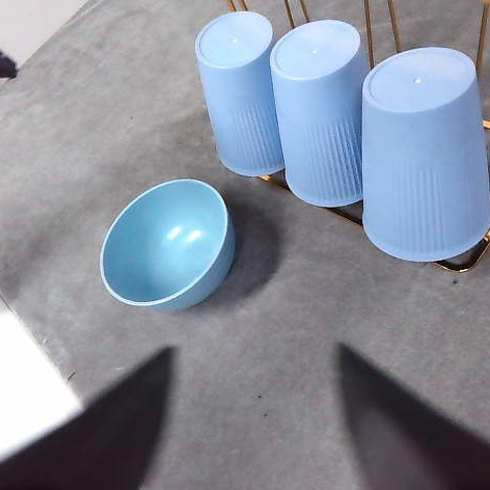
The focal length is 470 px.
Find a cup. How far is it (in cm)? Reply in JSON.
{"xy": [427, 192], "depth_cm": 26.1}
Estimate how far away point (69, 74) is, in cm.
70.8
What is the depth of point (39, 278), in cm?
50.4
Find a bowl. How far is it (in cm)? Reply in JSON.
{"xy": [168, 246], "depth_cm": 43.6}
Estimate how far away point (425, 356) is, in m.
0.314
